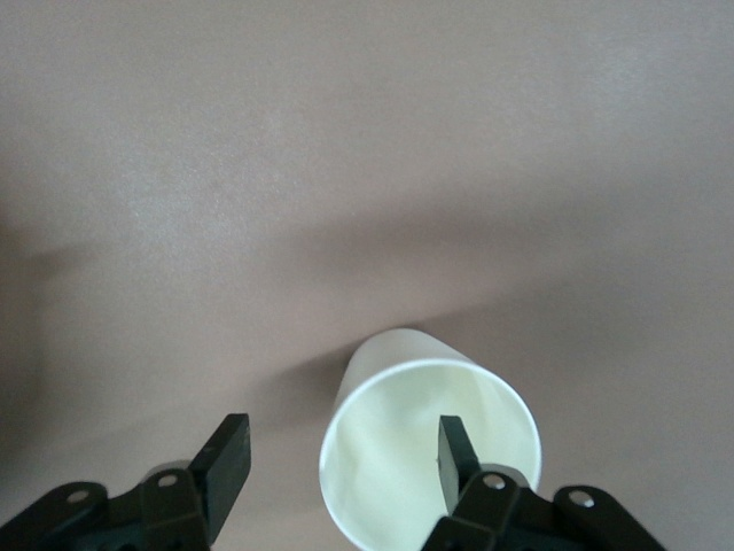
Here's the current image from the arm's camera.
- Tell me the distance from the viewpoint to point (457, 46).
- 21.1 cm
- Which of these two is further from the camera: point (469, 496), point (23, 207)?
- Point (23, 207)
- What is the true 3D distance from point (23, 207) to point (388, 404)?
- 20.1 cm
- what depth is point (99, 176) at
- 20.9 cm
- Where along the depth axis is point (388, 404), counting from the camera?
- 23.0 cm
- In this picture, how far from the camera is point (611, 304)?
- 23.3 cm
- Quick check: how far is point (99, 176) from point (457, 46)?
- 18.1 cm
